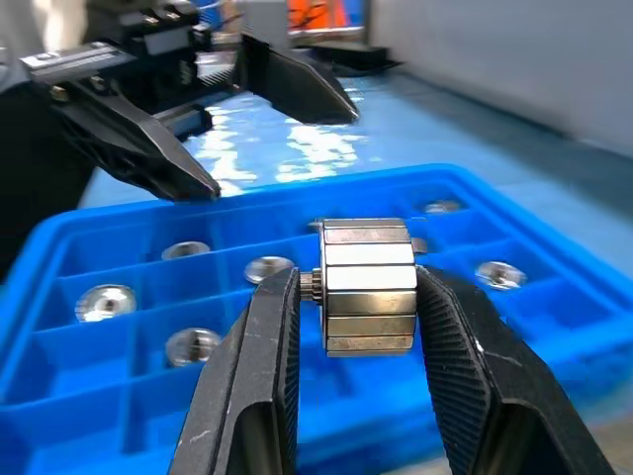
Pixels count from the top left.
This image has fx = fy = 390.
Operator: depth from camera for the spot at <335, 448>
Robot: about 0.157 meters
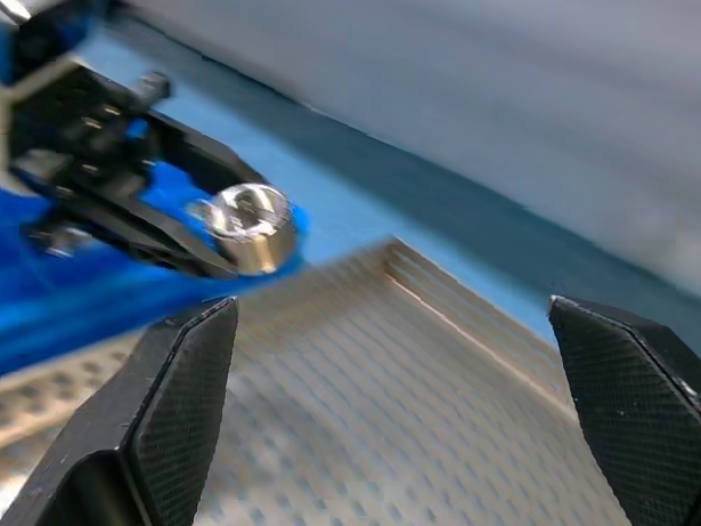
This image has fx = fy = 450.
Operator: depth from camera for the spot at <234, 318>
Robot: about 0.100 meters
